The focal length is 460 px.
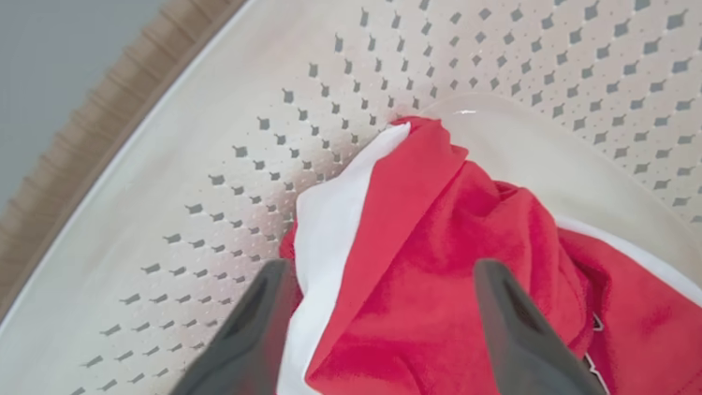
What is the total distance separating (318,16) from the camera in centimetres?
17.3

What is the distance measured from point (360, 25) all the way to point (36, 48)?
0.271m

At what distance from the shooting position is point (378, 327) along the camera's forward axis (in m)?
0.158

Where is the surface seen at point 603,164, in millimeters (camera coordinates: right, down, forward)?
(123, -17, 212)

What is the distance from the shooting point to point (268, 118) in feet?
0.627

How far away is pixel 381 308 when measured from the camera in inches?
6.29

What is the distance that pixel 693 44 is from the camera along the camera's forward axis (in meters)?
0.139

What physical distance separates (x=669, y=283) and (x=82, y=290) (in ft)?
0.742

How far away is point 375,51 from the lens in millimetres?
204

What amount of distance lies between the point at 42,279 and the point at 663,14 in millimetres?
216

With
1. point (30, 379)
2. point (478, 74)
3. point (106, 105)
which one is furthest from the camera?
point (478, 74)

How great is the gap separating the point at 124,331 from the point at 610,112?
22.6cm

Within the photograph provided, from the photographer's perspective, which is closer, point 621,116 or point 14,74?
point 621,116

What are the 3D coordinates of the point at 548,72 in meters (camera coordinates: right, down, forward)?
(0.086, -0.055, 0.195)

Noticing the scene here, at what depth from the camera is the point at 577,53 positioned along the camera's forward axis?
0.176 metres

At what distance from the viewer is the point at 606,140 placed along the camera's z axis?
20.1 cm

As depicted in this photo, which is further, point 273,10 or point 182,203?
point 182,203

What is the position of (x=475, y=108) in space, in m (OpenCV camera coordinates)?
(0.068, -0.048, 0.245)

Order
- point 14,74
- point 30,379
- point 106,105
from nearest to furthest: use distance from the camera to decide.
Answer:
point 106,105 < point 30,379 < point 14,74

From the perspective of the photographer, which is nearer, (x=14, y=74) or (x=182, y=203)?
(x=182, y=203)

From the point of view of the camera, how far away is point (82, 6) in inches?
13.31

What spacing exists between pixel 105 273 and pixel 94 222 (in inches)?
1.05

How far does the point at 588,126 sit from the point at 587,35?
51mm
